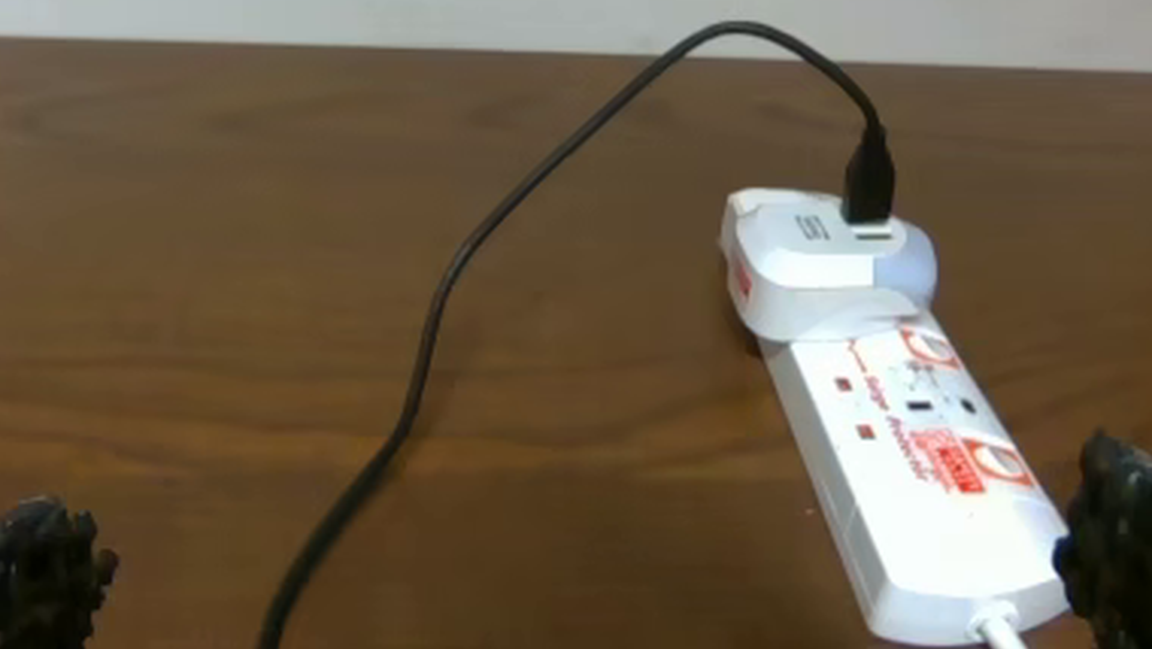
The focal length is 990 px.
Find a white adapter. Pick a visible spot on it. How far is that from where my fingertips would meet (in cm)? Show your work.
Where the fingertips would meet: at (540, 563), depth ≈ 9.5 cm
White adapter: at (947, 523), depth ≈ 27.7 cm
Forward = object depth - fingertip depth = 27.7 - 9.5 = 18.2 cm
Right of the fingertips ≈ 11.5 cm
Down from the fingertips ≈ 5.6 cm
Straight-line distance = √(forward² + right² + down²) = √(18.2² + 11.5² + 5.6²) = 22.2 cm
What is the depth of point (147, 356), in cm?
35.9
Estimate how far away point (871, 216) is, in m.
0.357
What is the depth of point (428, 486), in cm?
31.3
